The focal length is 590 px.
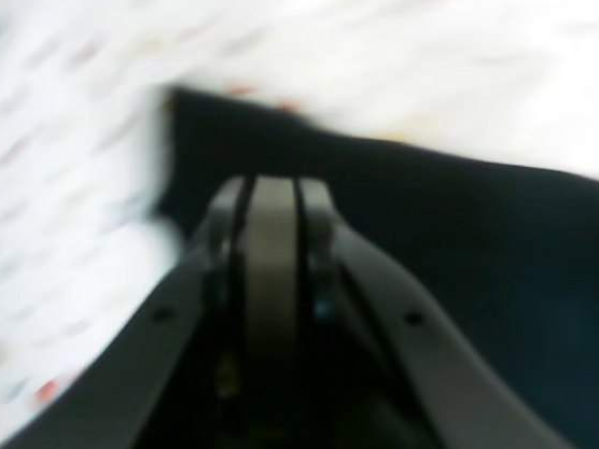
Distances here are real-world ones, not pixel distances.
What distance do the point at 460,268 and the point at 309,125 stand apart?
7.8 centimetres

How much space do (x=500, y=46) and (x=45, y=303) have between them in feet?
0.702

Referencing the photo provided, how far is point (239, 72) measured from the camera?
24.0 centimetres

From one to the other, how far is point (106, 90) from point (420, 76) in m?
0.133

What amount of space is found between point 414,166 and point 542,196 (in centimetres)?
4.3

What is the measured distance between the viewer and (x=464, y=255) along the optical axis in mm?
197

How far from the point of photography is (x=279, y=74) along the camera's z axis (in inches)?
9.25

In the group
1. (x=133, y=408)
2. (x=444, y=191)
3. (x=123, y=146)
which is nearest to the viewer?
(x=133, y=408)

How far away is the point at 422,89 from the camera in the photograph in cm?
21.8

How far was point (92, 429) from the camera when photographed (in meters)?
0.062

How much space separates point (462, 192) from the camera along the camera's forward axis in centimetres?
20.0

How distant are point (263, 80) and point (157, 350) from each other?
0.177 m

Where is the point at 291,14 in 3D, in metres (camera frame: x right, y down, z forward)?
(-0.003, -0.080, 0.235)

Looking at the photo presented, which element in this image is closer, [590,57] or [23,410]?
[590,57]

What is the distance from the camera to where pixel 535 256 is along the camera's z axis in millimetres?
190

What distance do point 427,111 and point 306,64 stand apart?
50 mm

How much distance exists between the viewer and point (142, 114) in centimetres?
25.3

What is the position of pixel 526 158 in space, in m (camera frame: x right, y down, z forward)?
(0.076, -0.022, 0.203)

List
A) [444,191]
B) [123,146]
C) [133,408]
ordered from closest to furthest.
[133,408]
[444,191]
[123,146]

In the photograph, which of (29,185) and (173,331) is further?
(29,185)

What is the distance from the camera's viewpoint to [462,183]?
0.661ft

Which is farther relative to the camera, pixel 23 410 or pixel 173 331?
pixel 23 410

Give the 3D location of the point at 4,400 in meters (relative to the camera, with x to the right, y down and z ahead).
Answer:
(-0.138, 0.082, 0.266)
